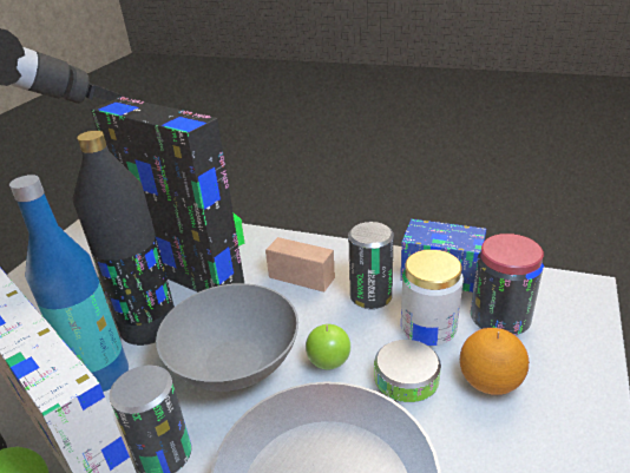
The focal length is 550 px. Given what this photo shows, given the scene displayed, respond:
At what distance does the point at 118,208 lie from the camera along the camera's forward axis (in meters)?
0.69

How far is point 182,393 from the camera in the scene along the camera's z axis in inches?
28.79

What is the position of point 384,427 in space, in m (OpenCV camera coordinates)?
(0.081, 0.225, 0.648)

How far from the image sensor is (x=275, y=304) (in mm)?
799

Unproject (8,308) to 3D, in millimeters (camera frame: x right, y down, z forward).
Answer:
(-349, 82, 629)

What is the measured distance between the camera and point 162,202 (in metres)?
0.84

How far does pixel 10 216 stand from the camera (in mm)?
2517

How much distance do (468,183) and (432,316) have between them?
1.89 m

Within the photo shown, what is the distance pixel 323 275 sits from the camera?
0.87m

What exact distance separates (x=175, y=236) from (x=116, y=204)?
18.0 centimetres

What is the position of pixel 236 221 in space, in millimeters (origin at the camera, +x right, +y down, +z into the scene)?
(-140, -27, 989)

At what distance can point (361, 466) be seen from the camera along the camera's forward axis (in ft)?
2.04

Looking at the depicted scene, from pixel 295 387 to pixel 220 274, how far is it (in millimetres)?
258

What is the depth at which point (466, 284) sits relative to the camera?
864 mm

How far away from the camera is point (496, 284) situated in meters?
0.74
